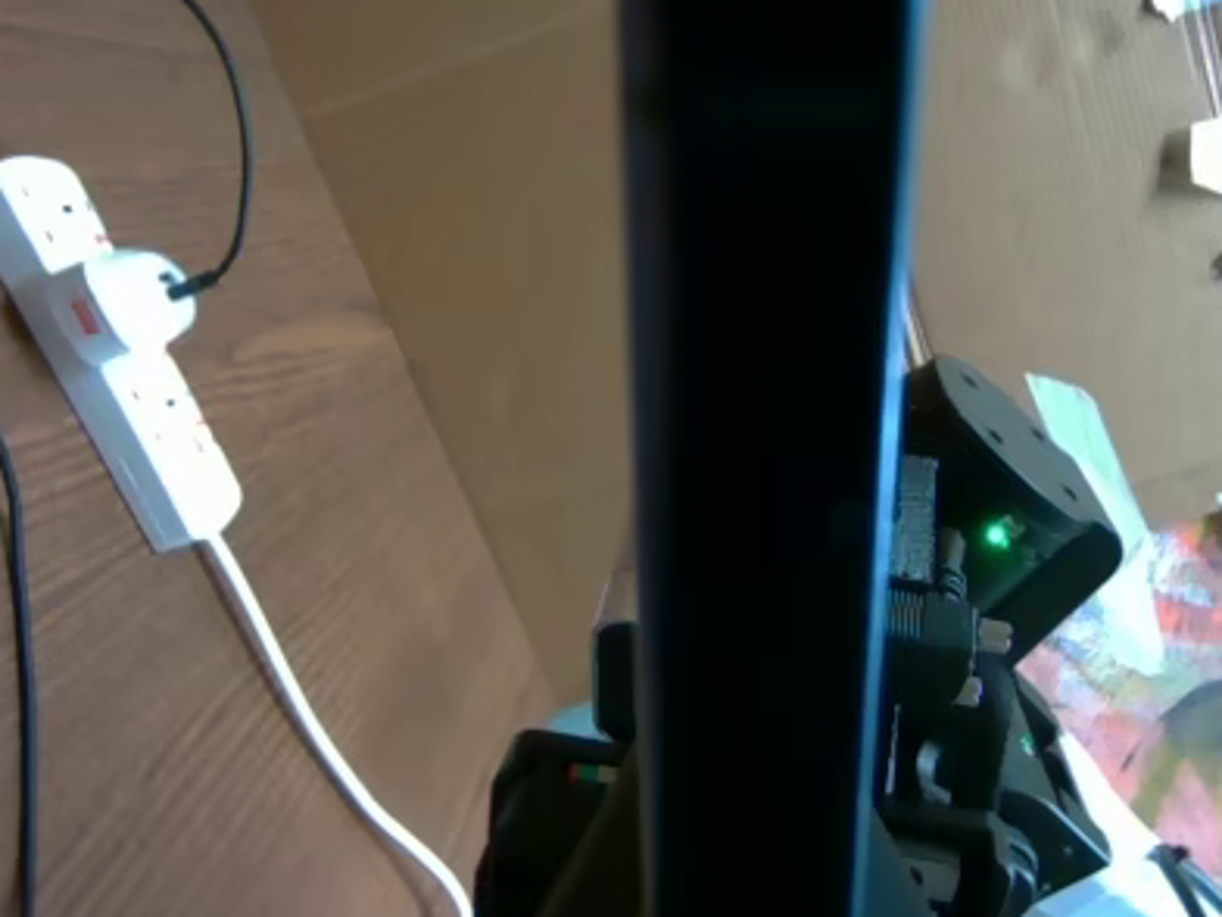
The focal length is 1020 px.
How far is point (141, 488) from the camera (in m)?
0.52
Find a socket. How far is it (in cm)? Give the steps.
Position in the image: (23, 201)
Edges: (12, 160), (219, 530)
Size in pixels = √((219 - 12)² + (530 - 160)²) = 424 px
True size ≈ 20.6 cm
Distance from the camera = focal length × true size / size in pixels = 1020 × 20.6 / 424 = 49.6 cm
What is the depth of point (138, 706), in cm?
48.2
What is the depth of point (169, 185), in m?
0.64
